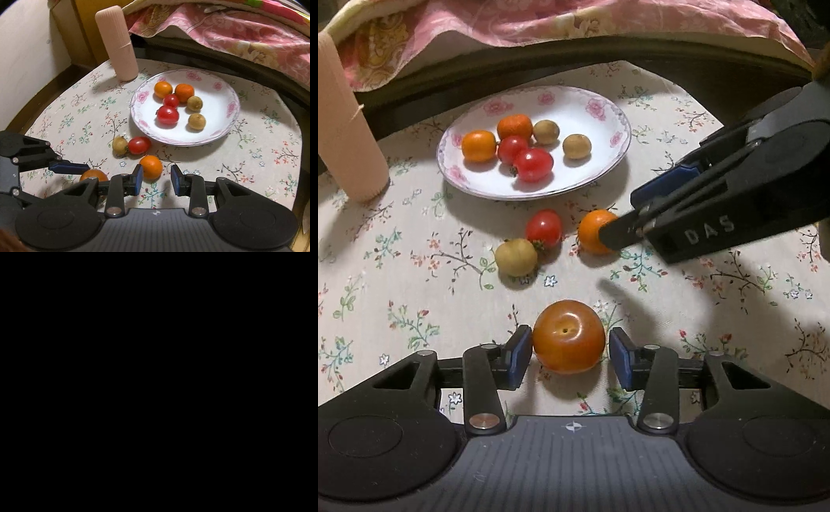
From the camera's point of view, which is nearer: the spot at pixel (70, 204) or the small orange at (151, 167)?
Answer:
spot at pixel (70, 204)
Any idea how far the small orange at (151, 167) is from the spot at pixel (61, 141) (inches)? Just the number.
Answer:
8.5
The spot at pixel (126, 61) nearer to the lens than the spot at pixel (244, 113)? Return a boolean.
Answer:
False
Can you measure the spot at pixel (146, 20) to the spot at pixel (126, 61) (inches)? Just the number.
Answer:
4.6
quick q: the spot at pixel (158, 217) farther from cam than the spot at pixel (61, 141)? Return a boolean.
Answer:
False
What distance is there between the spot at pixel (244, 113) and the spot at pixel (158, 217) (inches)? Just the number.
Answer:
9.9
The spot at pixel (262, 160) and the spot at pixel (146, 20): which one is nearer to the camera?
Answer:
spot at pixel (262, 160)
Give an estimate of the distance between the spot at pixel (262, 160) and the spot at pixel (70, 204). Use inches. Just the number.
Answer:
9.3
